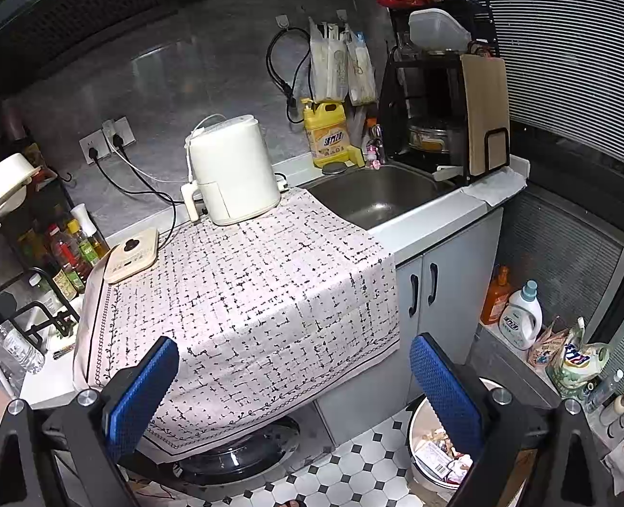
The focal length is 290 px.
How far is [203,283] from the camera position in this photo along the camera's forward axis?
58.7 centimetres

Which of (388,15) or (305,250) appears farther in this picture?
(388,15)

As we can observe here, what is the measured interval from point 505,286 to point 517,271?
0.07m

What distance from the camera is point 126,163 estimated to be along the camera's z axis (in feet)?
2.45

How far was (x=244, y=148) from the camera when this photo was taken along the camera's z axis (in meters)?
0.67

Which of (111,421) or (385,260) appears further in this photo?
(385,260)

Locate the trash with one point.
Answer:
(439, 455)

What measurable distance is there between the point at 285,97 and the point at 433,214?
2.005 feet

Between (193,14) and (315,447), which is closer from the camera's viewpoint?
(193,14)

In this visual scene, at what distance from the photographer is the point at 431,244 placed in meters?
0.58

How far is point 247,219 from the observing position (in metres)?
0.78

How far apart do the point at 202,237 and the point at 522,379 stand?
46.48 inches

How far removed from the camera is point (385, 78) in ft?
2.77

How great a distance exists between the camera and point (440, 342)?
86.8 cm

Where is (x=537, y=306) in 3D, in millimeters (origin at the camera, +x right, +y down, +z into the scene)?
(734, 171, 733)

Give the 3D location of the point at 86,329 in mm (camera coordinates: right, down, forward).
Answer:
(-514, 176, 512)

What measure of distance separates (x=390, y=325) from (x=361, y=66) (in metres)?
0.80

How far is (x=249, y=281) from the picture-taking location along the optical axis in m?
0.56
